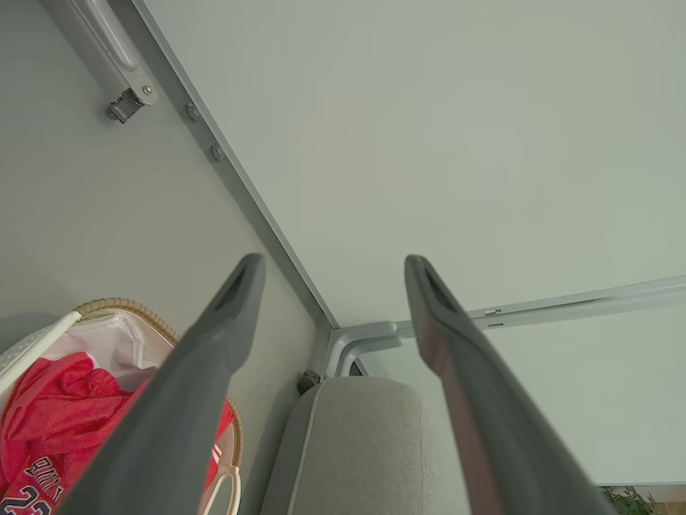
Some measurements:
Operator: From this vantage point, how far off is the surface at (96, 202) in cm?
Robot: 48.9
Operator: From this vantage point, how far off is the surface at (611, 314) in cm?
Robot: 80.6
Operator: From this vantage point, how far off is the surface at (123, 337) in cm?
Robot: 38.3
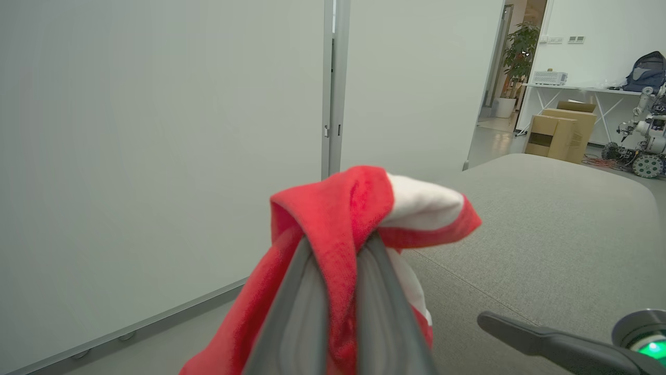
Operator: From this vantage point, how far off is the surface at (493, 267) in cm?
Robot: 42.5
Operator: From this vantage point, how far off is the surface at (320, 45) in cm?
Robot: 65.8
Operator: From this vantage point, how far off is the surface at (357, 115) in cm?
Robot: 81.7
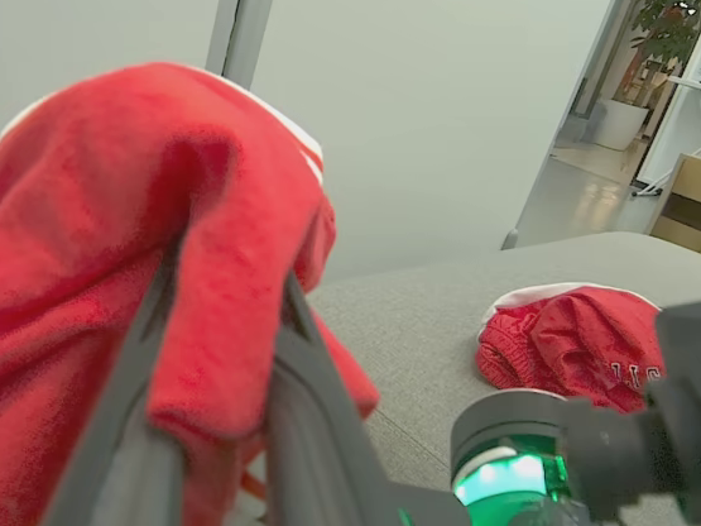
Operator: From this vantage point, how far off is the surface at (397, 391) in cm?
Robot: 55.0
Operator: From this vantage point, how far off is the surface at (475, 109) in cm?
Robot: 120.2
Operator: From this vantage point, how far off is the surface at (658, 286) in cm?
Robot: 99.1
